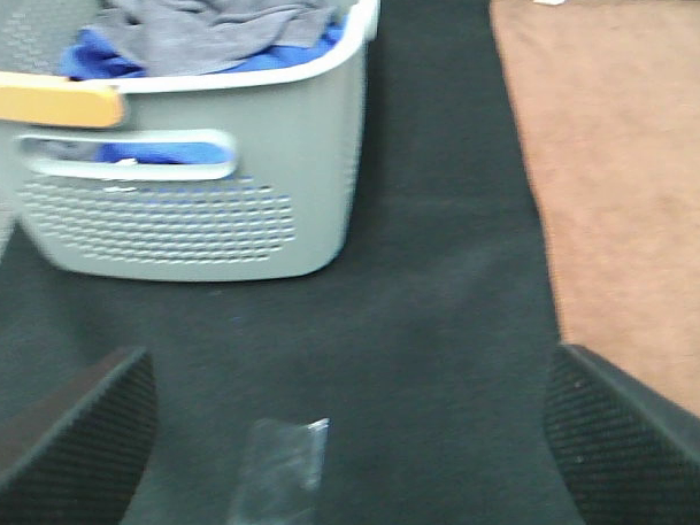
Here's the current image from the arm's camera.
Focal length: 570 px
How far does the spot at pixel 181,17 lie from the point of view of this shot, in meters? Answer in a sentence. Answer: Measured from the camera, the spot at pixel 181,17 is 0.529m away.
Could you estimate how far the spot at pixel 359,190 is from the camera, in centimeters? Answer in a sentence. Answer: From the viewpoint of this photo, the spot at pixel 359,190 is 49.2cm away.
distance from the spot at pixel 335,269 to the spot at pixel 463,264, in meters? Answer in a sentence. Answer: The distance from the spot at pixel 335,269 to the spot at pixel 463,264 is 0.101m.
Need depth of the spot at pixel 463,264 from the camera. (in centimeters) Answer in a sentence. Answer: Relative to the camera, the spot at pixel 463,264 sits at a depth of 44.3cm.
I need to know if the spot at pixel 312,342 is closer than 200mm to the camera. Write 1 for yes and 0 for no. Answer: 0
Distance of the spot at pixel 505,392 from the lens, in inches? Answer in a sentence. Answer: From where the picture was taken, the spot at pixel 505,392 is about 15.0in away.
